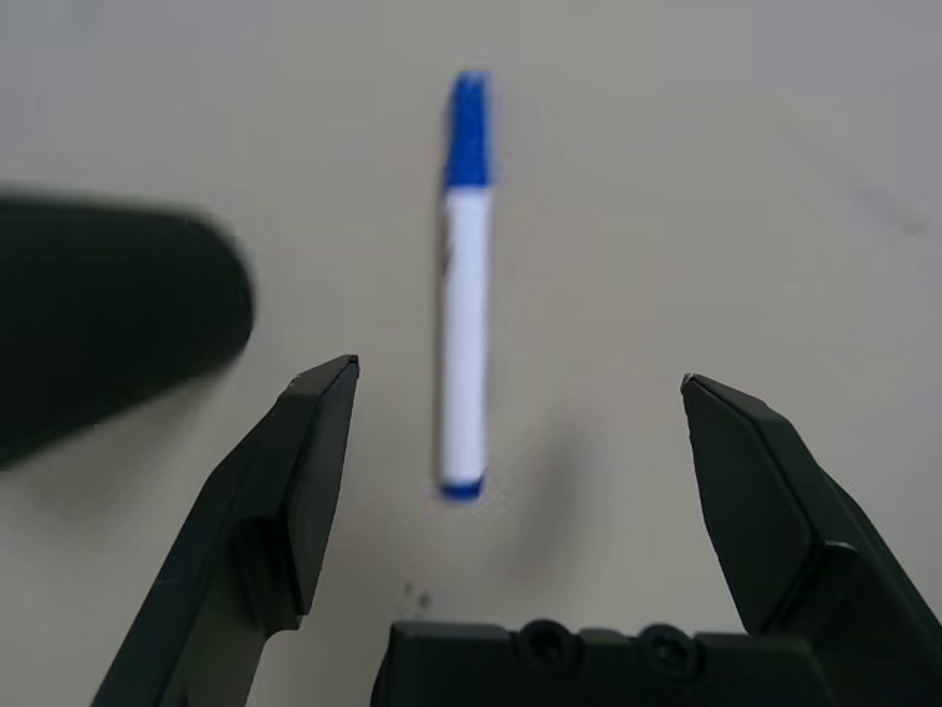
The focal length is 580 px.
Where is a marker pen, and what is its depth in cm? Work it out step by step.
Position in the image: (467, 287)
Edges: (437, 285), (489, 286)
Size in pixels = √((489 − 437)² + (286 − 285)²) = 52 px
True size ≈ 1.8 cm
Depth = focal length × true size / size in pixels = 580 × 1.8 / 52 = 20.1 cm
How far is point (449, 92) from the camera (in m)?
0.182
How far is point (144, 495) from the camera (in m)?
0.250
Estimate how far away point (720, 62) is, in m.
0.162
